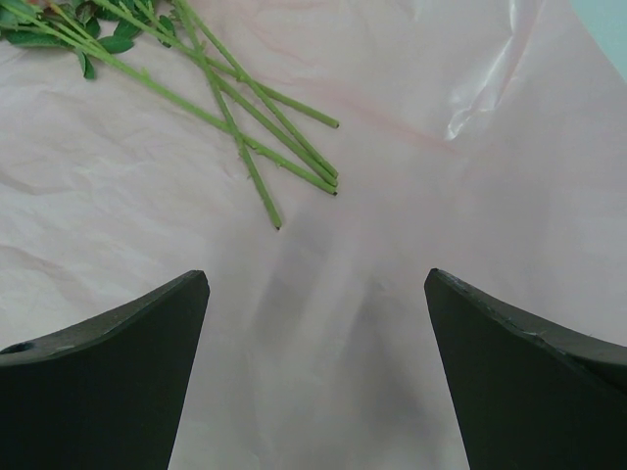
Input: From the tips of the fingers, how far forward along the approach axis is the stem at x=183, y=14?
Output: 28.0 centimetres.
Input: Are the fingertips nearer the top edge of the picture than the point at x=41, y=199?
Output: No.
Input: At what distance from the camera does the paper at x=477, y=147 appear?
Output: 26.6 centimetres.
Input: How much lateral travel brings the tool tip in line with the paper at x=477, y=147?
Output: 11.3 centimetres right.
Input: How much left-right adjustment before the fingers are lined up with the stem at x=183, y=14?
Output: 11.6 centimetres left.
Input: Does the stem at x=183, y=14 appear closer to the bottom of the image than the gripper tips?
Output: No.
